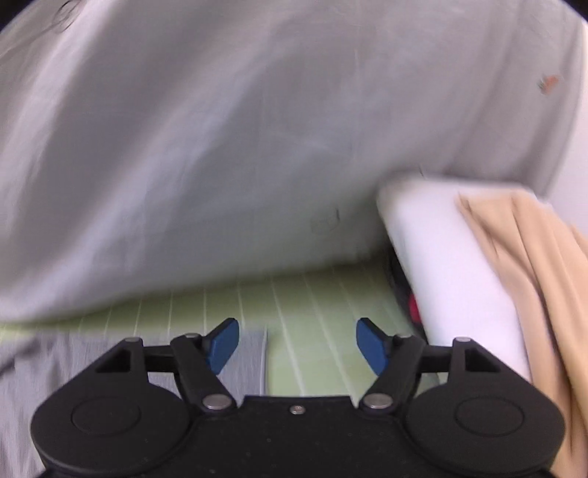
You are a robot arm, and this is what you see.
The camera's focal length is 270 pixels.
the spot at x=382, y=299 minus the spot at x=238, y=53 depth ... 16.9 centimetres.
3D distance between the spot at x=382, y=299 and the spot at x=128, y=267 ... 25.6 centimetres.
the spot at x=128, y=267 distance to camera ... 19.2 centimetres.
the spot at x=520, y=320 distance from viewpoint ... 13.3 centimetres.
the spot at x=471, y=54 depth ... 14.2 centimetres.
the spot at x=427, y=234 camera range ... 19.3 centimetres.
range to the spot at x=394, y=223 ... 22.2 centimetres.
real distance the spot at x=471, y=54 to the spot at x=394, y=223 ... 16.7 centimetres.
